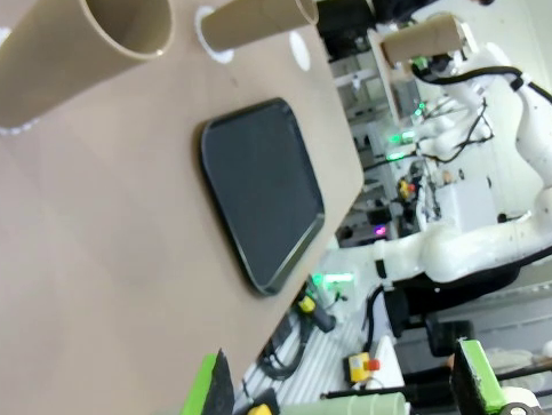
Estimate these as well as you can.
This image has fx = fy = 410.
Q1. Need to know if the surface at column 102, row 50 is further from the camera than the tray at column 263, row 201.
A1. no

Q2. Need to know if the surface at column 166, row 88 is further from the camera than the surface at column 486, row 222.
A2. no

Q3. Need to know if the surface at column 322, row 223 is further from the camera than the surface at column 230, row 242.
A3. yes

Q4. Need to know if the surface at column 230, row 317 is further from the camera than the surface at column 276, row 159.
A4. no

